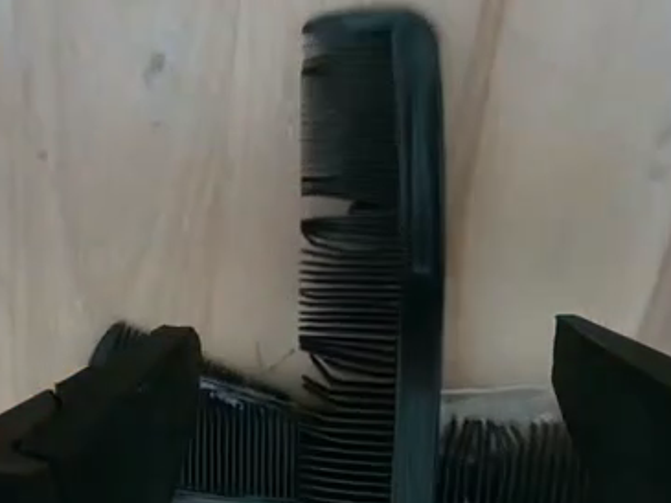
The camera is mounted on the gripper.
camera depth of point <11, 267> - 5.4 in.
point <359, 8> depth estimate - 4.6 in.
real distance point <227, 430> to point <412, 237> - 2.5 in.
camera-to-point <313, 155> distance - 5.0 in.
